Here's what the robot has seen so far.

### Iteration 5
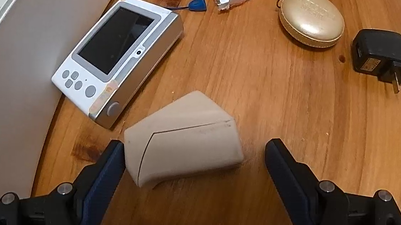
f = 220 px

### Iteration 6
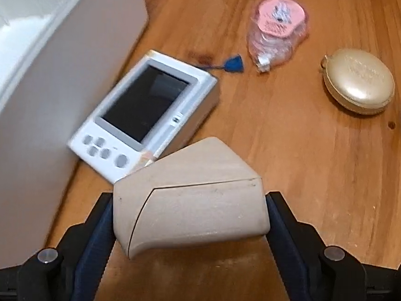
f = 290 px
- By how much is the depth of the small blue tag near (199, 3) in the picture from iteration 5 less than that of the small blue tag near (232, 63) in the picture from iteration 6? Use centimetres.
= 3.6
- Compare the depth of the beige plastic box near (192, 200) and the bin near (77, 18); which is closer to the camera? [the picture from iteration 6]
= beige plastic box
